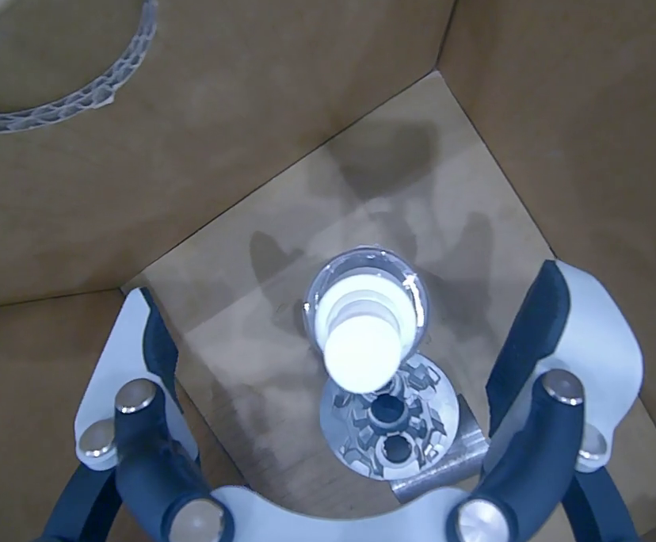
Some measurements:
**How far from the box floor seen at [417, 164] is the white cap seen at [362, 350]? No need to be exact. Answer in a sentence.**
Taking depth into account, the white cap seen at [362, 350] and the box floor seen at [417, 164] are 14 centimetres apart.

**How far from the box walls seen at [640, 108] is the spot at [258, 26]? No need to be exact. Answer in a sentence.**
Taking depth into account, the spot at [258, 26] and the box walls seen at [640, 108] are 10 centimetres apart.

**How far from the spot at [230, 456] is the spot at [533, 387]? No need to be exact. Answer in a sentence.**
Taking depth into account, the spot at [533, 387] and the spot at [230, 456] are 20 centimetres apart.

**How far from the spot at [652, 426] is the spot at [383, 47]? No need to be exact. Answer in a sentence.**
Taking depth into account, the spot at [383, 47] and the spot at [652, 426] are 24 centimetres apart.

